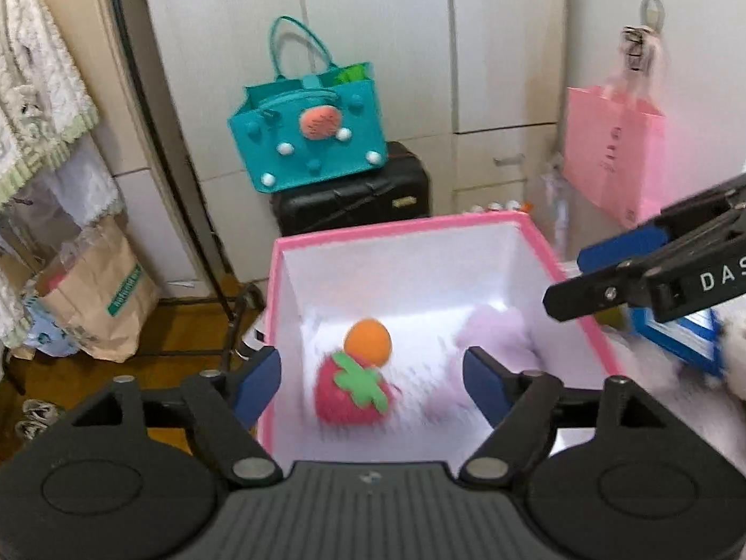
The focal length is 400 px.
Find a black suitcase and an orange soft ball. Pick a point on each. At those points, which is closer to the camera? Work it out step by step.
Black suitcase: pixel (352, 198), depth ≈ 84.0 cm
Orange soft ball: pixel (368, 340), depth ≈ 32.7 cm
Comparison: 32.7 < 84.0
Closer to the camera: orange soft ball
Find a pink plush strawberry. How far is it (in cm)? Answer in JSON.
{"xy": [350, 395], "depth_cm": 28.3}
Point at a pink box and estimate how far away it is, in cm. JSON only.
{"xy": [395, 226], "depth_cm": 31.1}
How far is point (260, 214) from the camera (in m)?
1.07
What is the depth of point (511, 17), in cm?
83.2
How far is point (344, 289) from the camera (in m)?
0.34
